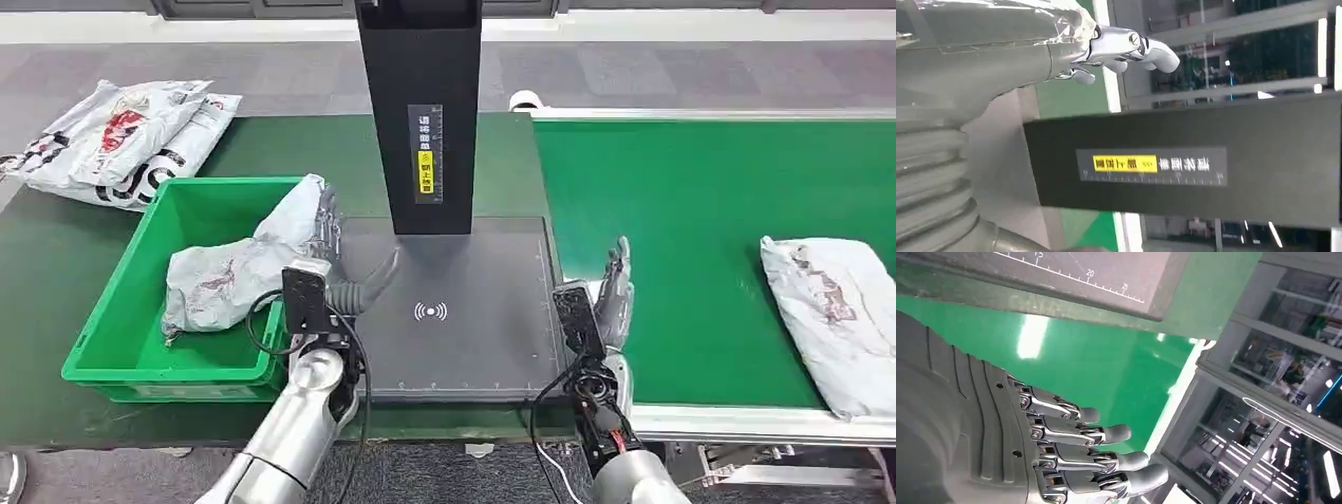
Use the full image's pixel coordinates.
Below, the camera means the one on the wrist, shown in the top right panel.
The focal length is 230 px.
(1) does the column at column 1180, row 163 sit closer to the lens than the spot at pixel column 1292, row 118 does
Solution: Nope
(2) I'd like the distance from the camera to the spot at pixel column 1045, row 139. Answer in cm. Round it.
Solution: 32 cm
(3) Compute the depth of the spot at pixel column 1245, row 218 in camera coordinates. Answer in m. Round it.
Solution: 0.24 m
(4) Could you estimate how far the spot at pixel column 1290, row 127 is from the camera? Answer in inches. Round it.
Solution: 8 in
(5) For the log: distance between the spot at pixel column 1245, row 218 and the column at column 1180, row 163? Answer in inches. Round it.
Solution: 3 in
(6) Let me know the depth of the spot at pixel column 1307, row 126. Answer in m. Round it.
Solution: 0.20 m
